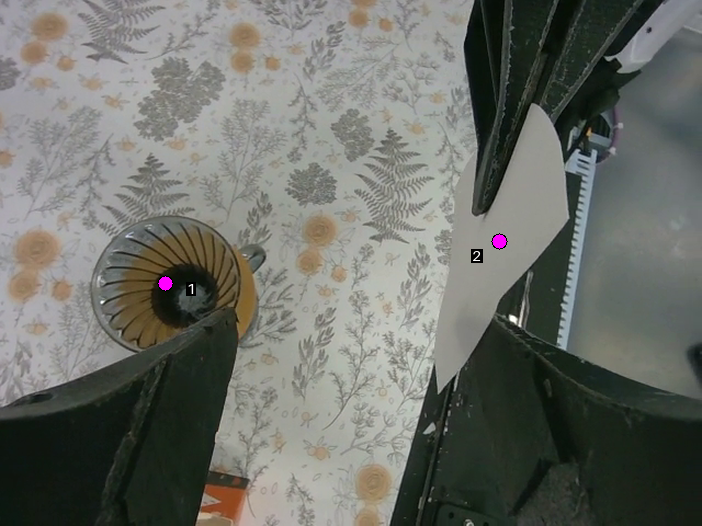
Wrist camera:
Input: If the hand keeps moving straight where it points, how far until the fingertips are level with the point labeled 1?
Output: 15 cm forward.
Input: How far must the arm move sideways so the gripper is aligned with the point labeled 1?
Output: Just about 17 cm left.
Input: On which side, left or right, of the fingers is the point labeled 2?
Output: Right, no doubt.
